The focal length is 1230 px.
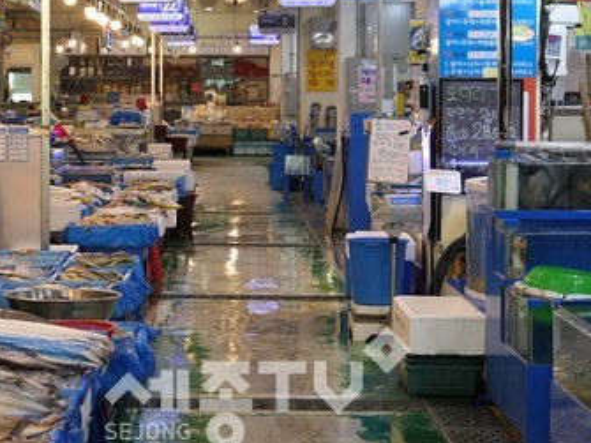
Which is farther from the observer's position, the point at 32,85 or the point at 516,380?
the point at 32,85

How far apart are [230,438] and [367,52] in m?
12.3

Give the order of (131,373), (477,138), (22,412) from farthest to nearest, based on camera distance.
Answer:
1. (477,138)
2. (131,373)
3. (22,412)

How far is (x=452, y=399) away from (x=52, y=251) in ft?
9.36

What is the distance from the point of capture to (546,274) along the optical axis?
235 inches

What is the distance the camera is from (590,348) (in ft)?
14.1

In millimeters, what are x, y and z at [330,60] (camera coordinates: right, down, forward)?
(688, -3135, 24079)

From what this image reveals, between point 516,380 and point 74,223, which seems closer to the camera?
point 516,380

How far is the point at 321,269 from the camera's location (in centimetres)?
1280

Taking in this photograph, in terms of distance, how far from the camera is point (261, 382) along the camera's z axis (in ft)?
25.3

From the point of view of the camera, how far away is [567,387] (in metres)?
4.63

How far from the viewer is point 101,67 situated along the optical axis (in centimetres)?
3979

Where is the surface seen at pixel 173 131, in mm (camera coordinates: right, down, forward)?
(-2622, -1939, 26424)

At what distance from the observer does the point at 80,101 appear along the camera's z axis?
124 feet

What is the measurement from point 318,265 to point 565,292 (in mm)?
7374

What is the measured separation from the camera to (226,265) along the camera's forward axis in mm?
13041

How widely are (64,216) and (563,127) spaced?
167 inches

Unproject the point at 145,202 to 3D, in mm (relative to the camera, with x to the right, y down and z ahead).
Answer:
(-1383, -179, 11309)

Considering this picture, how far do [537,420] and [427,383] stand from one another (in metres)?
1.28

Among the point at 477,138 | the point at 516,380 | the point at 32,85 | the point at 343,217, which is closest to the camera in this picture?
the point at 516,380

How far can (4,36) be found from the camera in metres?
27.7

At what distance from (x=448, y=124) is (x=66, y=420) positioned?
588 centimetres
